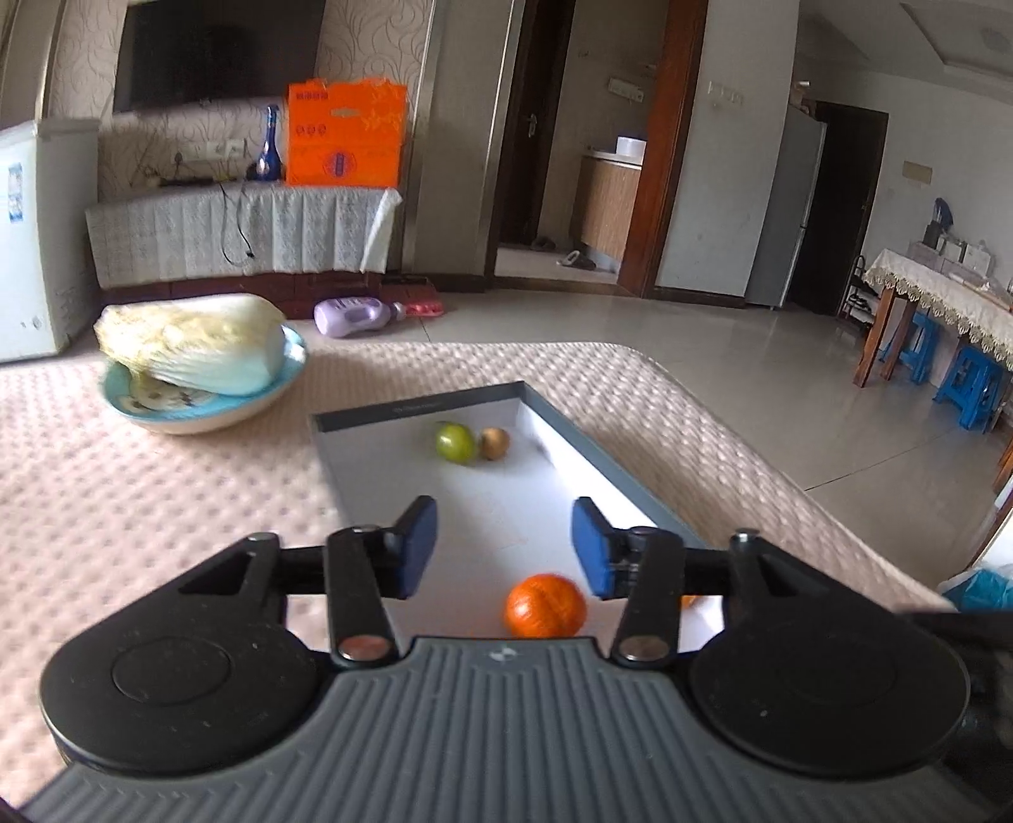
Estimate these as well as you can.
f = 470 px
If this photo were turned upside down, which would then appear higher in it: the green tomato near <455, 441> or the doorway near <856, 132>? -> the green tomato
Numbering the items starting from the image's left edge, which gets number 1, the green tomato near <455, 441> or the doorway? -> the green tomato
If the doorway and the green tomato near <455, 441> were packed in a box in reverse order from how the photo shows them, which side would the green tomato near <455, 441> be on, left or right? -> right
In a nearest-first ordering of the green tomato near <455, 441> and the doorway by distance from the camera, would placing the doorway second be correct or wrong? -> correct
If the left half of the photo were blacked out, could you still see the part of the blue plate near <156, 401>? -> no
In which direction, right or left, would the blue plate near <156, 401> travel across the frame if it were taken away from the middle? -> left
